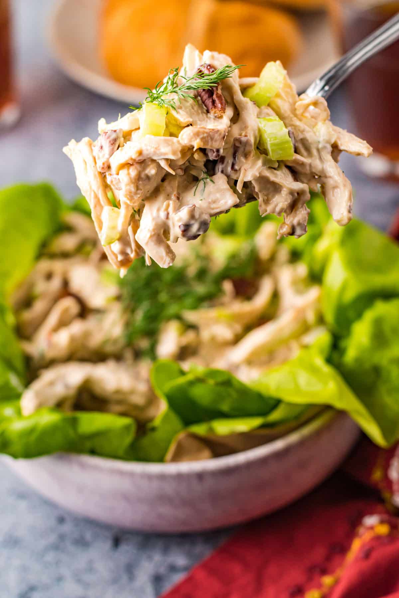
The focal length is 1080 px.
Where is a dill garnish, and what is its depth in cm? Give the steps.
Position in the image: (174, 292)
Edges: (127, 318), (254, 249)
Apparent size = sqrt((254 - 127)**2 + (318 - 249)**2) = 145 px
Actual size ~ 7.2 cm
Distance = focal length * actual size / apparent size = 1080 * 7.2 / 145 = 53.6 cm
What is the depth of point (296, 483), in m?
0.468
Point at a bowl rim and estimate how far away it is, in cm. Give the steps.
Position in the image: (207, 462)
Edges: (8, 457), (355, 424)
Apparent size = sqrt((355 - 8)**2 + (457 - 424)**2) = 349 px
Actual size ~ 14.3 cm
Distance = focal length * actual size / apparent size = 1080 * 14.3 / 349 = 44.3 cm
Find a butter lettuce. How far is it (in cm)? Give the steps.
Position in the image: (207, 393)
Edges: (152, 379), (272, 408)
Apparent size = sqrt((272 - 152)**2 + (408 - 379)**2) = 123 px
Actual size ~ 5.3 cm
Distance = focal length * actual size / apparent size = 1080 * 5.3 / 123 = 46.5 cm
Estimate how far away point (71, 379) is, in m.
0.482
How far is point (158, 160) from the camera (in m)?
0.375
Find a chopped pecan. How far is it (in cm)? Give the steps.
Position in the image: (211, 94)
Edges: (204, 63), (218, 118)
Apparent size = sqrt((218 - 204)**2 + (118 - 63)**2) = 57 px
Actual size ~ 2.0 cm
Distance = focal length * actual size / apparent size = 1080 * 2.0 / 57 = 37.9 cm
